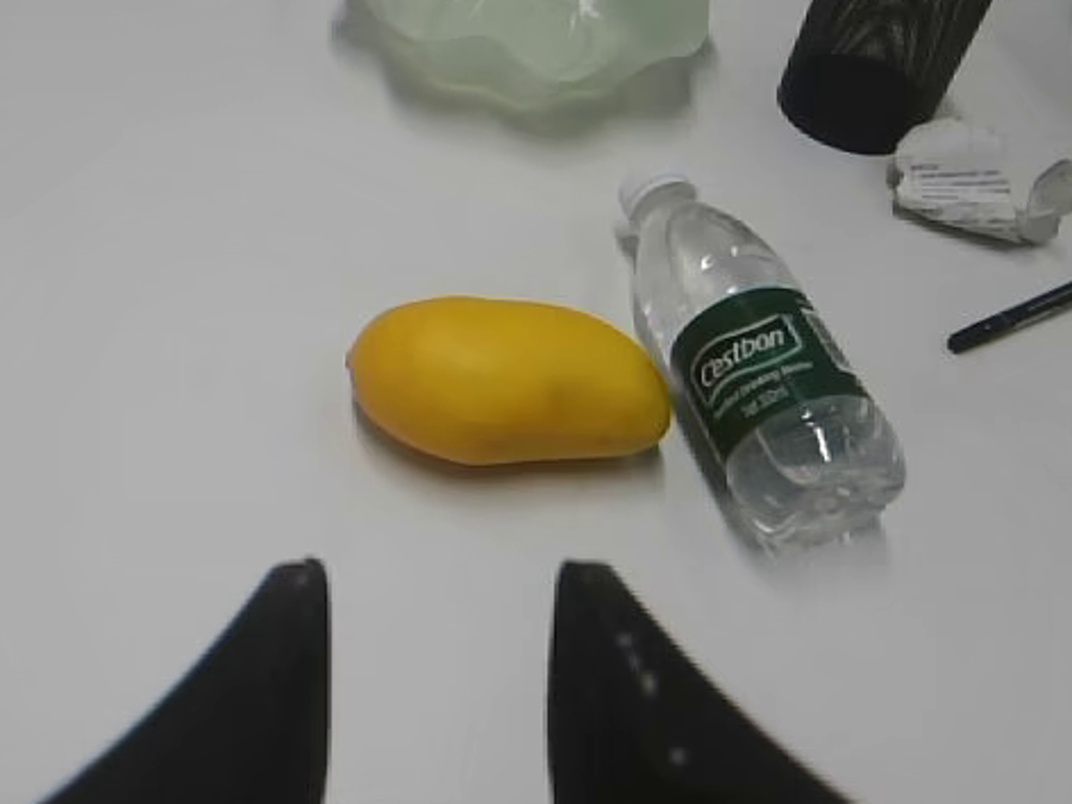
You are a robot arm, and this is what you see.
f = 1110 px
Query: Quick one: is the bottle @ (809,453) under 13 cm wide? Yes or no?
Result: Yes
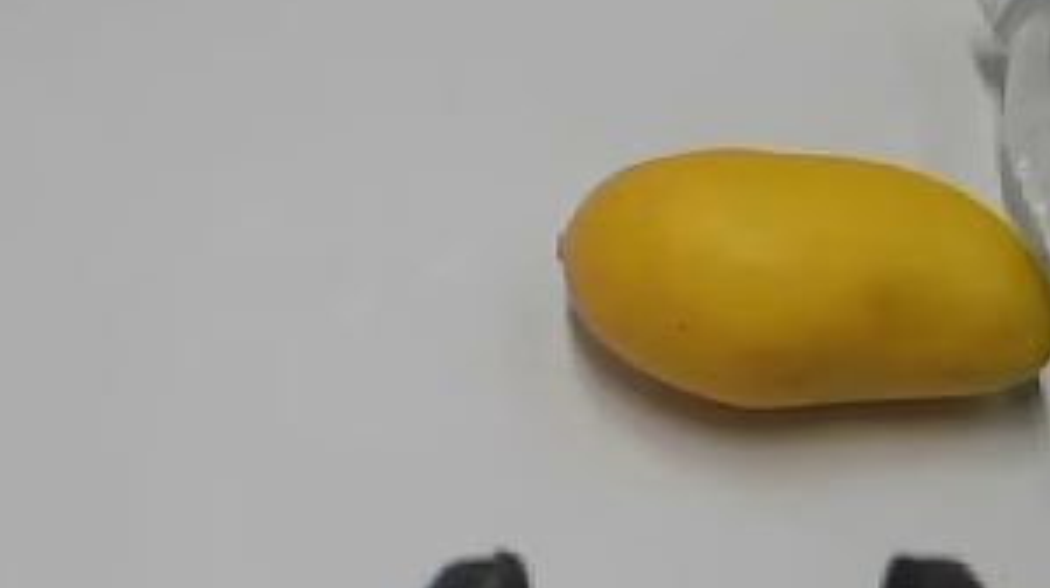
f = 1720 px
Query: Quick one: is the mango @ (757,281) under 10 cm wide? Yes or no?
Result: Yes
